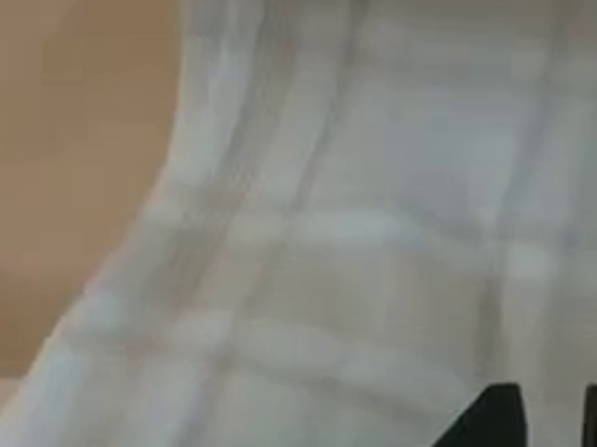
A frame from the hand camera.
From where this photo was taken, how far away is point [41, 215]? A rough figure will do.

approx. 8 inches

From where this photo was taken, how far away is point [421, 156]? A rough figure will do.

approx. 7 inches

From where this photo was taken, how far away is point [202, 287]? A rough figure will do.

approx. 7 inches

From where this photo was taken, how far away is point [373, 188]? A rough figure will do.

approx. 7 inches

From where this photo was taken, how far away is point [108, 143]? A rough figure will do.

approx. 8 inches

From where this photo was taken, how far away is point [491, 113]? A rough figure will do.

approx. 7 inches

